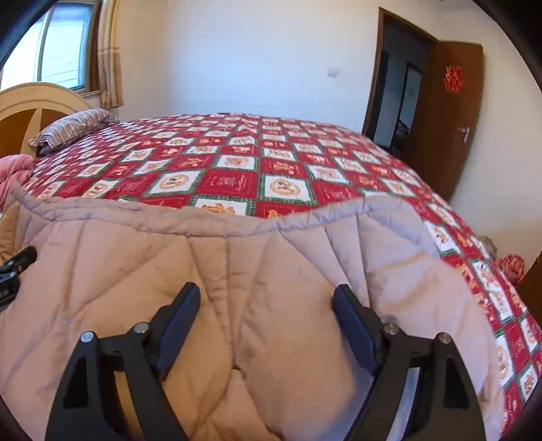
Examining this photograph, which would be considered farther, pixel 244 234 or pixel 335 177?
pixel 335 177

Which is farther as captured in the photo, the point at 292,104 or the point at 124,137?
the point at 292,104

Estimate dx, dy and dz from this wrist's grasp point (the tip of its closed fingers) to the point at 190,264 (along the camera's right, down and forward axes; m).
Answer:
(-0.053, -0.013, 0.009)

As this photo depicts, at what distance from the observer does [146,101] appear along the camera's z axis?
5.009 feet

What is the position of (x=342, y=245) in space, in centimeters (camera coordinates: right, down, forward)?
(6.2, 1.1, 15.8)

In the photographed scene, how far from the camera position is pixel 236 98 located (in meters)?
1.649

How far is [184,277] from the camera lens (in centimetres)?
12.8

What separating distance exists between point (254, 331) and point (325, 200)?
0.266 meters

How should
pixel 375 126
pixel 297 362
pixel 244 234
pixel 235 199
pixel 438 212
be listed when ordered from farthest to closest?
pixel 375 126
pixel 438 212
pixel 235 199
pixel 244 234
pixel 297 362

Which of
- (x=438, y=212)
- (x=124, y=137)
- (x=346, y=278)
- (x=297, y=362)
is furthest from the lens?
(x=124, y=137)

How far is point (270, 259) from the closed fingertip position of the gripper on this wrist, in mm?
23

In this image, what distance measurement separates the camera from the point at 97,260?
121 millimetres

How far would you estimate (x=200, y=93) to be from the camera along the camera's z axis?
157.9cm

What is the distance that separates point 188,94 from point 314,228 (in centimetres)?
205.5

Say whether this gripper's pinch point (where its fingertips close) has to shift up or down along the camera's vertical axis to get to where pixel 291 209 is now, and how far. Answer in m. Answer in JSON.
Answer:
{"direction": "up", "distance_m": 0.069}

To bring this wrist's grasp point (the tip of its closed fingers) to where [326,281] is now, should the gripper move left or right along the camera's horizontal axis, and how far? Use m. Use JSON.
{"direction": "right", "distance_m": 0.040}

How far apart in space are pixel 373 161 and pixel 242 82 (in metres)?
1.628

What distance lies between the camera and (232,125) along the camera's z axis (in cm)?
76.4

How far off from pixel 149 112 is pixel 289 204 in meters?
2.115

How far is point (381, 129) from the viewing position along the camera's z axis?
314.7 centimetres

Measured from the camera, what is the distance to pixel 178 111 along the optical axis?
1.663 metres

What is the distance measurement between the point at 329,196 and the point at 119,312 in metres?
0.330

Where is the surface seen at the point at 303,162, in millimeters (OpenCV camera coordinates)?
(91, -162, 462)

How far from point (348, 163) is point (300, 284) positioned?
47.8 cm

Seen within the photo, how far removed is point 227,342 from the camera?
0.329ft

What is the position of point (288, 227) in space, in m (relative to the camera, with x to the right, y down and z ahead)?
(0.019, -0.003, 0.171)

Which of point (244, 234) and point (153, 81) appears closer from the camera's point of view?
point (244, 234)
